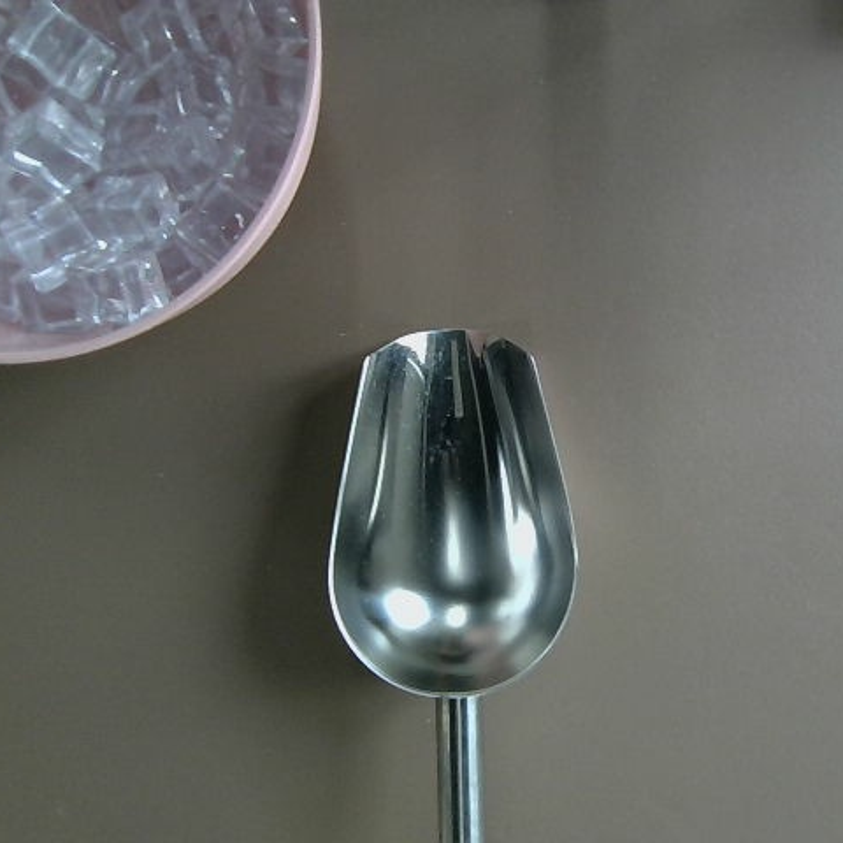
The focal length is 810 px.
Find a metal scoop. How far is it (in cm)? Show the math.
Location: (453, 552)
Opposite edges: (328, 569), (572, 602)
Size in pixels = √((572 - 328)² + (602 - 569)²) = 246 px
Physical size ≈ 9.8 cm
Depth = focal length · physical size / size in pixels = 810 · 9.8 / 246 = 32.3 cm
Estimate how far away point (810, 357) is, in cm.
36.0
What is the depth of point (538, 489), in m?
0.335
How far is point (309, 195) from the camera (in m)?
0.351
